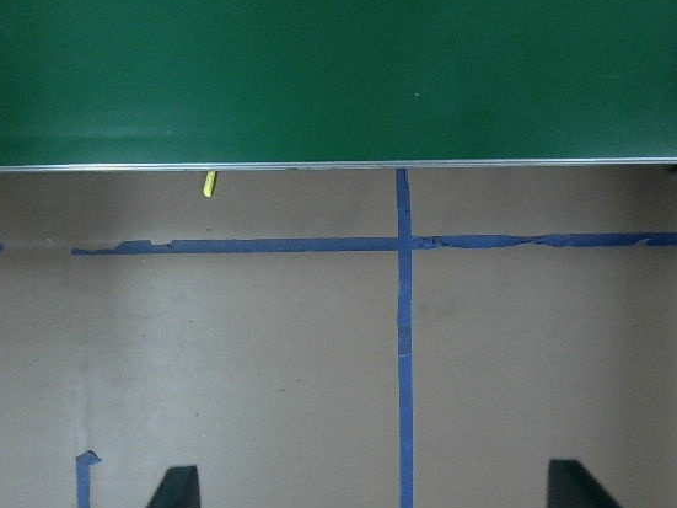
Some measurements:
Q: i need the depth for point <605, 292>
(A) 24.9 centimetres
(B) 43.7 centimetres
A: (B) 43.7 centimetres
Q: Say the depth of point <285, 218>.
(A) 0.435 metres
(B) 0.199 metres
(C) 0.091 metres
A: (A) 0.435 metres
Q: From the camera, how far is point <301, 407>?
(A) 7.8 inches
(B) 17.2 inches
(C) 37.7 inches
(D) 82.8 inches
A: (B) 17.2 inches
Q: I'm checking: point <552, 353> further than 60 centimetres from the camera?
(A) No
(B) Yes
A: (A) No
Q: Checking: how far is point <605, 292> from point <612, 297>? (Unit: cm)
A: 0.7 centimetres
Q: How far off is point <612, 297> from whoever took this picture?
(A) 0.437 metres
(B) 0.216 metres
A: (A) 0.437 metres
